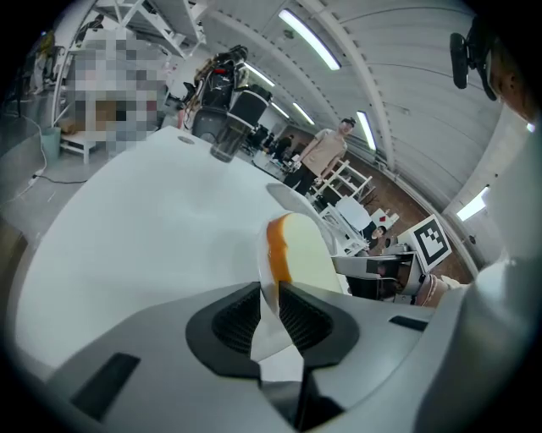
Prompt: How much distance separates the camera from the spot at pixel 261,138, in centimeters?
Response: 449.9 cm

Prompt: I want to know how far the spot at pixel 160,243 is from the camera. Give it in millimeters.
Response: 120 mm

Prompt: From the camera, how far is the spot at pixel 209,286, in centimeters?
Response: 12.7 cm

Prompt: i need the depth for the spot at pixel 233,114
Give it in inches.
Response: 11.9 in

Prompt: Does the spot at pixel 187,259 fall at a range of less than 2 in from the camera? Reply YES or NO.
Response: NO

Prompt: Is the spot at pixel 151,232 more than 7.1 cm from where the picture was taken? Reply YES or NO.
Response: YES

